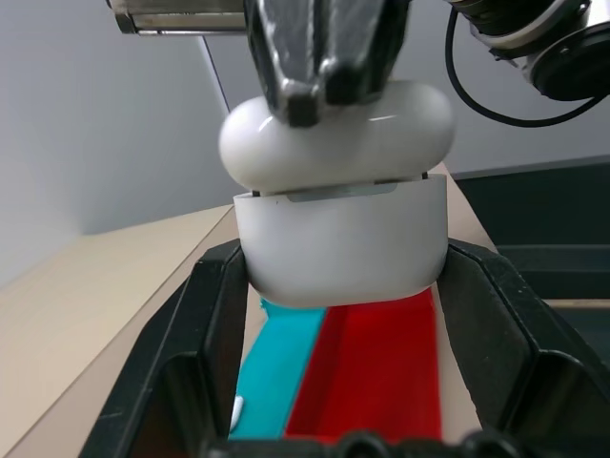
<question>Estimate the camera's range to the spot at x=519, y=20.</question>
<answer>Its depth is about 8.8 inches.</answer>
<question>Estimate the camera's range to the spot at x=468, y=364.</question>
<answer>Its depth is about 3.1 inches.</answer>
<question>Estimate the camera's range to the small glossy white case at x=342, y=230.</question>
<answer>Its depth is about 3.1 inches.</answer>
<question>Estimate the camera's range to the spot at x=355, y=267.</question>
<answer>Its depth is about 3.2 inches.</answer>
